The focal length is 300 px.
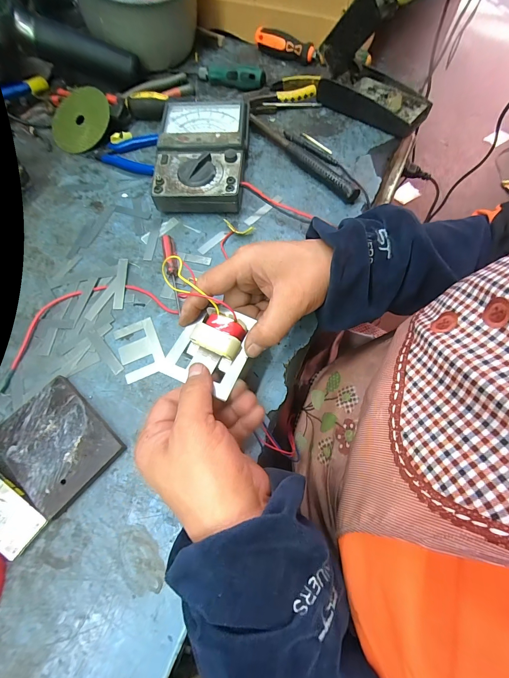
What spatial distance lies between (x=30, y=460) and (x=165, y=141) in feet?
1.28

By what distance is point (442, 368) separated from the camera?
0.17 meters

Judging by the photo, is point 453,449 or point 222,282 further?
point 222,282

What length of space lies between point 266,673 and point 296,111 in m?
0.63

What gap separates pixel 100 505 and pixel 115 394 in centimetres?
9.9

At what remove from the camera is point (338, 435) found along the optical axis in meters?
0.29

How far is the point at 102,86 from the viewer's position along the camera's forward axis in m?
0.52

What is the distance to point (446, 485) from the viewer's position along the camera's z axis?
14.7cm

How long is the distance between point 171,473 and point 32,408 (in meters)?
0.19

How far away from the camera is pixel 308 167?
0.41m

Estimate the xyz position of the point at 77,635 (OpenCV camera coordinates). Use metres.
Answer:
(-0.137, 0.230, 0.232)

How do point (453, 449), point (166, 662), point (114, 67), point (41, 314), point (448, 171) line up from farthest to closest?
point (448, 171) > point (114, 67) > point (41, 314) > point (166, 662) > point (453, 449)

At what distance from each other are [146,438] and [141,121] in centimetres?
50.8

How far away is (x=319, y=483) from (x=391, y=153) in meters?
0.46

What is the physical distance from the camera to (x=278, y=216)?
389mm

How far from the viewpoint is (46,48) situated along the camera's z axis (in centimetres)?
45.8

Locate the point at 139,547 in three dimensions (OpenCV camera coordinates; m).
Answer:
(-0.097, 0.176, 0.253)

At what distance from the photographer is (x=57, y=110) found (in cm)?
47.1

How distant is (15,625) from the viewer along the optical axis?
0.23m

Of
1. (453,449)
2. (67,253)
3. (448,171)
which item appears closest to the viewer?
(453,449)

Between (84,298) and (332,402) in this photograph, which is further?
(84,298)

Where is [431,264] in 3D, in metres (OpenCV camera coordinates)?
(0.166, -0.070, 0.280)

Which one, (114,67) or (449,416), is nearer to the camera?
(449,416)
